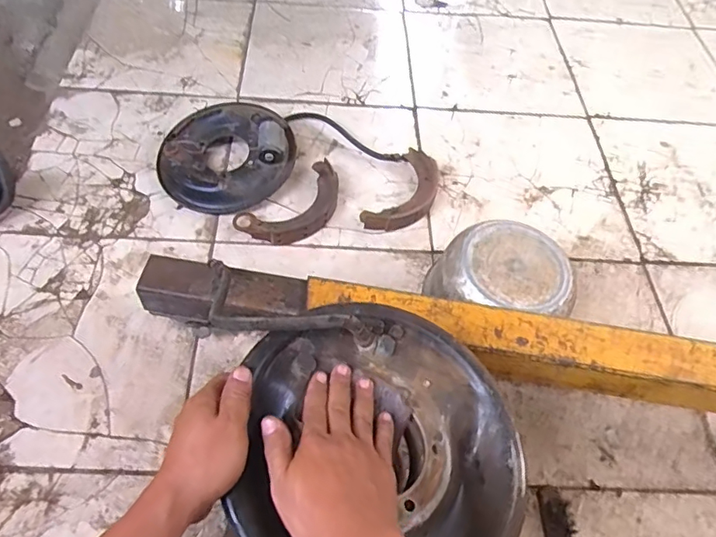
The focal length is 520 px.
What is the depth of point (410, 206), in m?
0.993
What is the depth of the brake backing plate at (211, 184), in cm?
101.7
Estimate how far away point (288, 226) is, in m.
0.974
